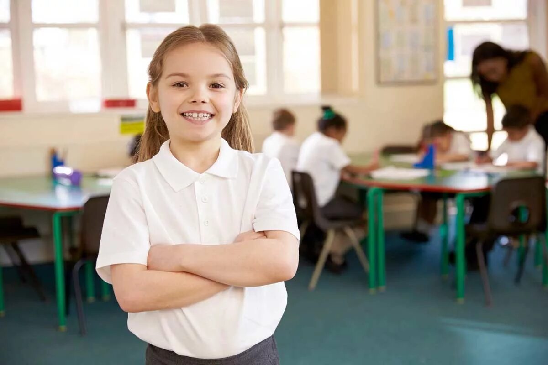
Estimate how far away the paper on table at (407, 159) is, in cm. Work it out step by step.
Endpoints: (389, 157), (421, 157)
Real span ≈ 24.3 cm
Span in the image = 421 − 389 = 32 px
Focal length ≈ 710 px
Depth = focal length × real span / span in the image = 710 × 24.3 / 32 = 539.2 cm
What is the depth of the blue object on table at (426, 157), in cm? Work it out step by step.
Endpoints: (430, 143), (430, 170)
Real span ≈ 17.7 cm
Span in the image = 170 − 143 = 27 px
Depth = focal length × real span / span in the image = 710 × 17.7 / 27 = 465.4 cm
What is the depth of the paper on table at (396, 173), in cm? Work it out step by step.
Endpoints: (371, 172), (429, 174)
Real span ≈ 36.7 cm
Span in the image = √((429 − 371)² + (174 − 172)²) = 58 px
Depth = focal length × real span / span in the image = 710 × 36.7 / 58 = 449.3 cm
